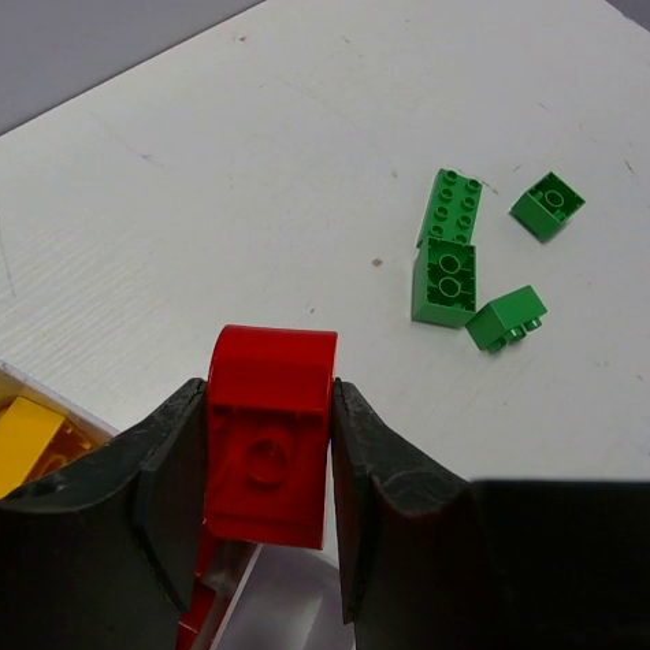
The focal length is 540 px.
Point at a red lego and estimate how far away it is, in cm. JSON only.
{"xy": [268, 389], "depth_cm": 13.5}
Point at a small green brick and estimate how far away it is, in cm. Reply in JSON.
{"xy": [502, 322], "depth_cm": 29.9}
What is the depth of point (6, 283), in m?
0.294
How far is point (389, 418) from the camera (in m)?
0.299
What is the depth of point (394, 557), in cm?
5.7
